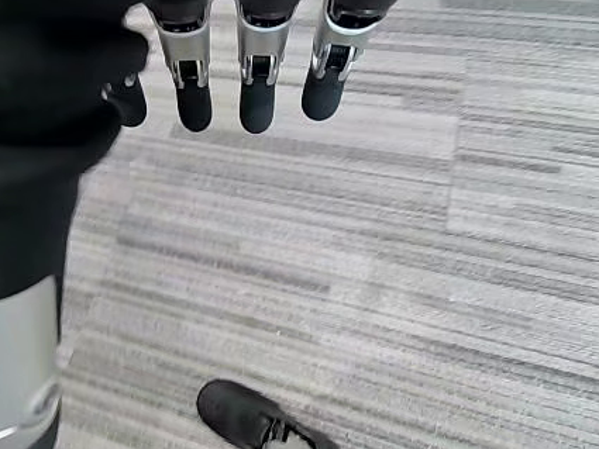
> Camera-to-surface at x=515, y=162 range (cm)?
65.5 centimetres.
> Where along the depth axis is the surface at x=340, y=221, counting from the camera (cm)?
63.0 centimetres.
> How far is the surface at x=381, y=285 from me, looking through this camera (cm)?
59.7 centimetres.
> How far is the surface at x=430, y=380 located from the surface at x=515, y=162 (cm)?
31.3 centimetres.
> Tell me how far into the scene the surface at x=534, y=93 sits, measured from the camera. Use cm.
69.3 centimetres.
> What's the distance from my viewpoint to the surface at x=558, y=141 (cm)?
66.3 centimetres.
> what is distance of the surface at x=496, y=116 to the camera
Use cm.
68.3 centimetres.
